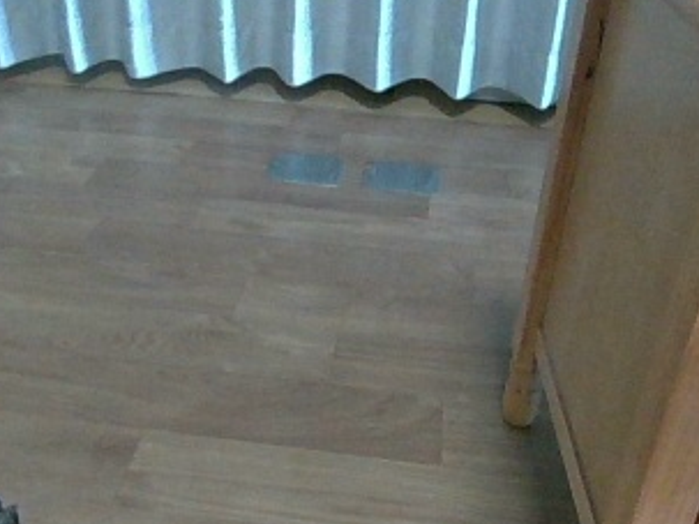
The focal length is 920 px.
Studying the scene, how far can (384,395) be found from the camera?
1.03m

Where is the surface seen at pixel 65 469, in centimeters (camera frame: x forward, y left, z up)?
(89.1, 28.4, -20.7)

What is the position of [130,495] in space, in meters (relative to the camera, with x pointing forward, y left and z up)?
(0.863, 0.212, -0.225)

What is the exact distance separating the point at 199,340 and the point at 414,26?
40.02 inches

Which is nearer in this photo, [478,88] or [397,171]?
[397,171]

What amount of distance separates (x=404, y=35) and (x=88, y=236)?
0.85 m

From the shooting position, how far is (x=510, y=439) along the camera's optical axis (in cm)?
97.8

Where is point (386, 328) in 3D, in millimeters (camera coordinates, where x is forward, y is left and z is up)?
(1165, -45, -86)

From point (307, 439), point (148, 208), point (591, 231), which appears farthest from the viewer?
point (148, 208)

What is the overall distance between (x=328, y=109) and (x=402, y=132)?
18.5 centimetres

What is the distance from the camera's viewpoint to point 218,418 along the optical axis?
981 millimetres

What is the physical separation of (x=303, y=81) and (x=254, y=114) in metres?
0.17

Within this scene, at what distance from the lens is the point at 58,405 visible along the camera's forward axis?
3.230ft

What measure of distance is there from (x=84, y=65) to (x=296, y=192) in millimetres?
747

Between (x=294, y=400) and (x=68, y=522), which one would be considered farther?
(x=294, y=400)

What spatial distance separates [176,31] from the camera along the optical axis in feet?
6.39

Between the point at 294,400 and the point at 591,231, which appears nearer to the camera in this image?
the point at 591,231

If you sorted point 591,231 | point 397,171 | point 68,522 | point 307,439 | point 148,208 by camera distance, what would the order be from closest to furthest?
point 591,231
point 68,522
point 307,439
point 148,208
point 397,171

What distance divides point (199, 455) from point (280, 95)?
117.3 cm

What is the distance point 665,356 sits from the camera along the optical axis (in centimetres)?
51.1

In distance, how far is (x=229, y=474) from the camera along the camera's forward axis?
90.0 cm

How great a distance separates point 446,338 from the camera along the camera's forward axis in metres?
1.16

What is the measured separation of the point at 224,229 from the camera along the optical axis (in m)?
1.40
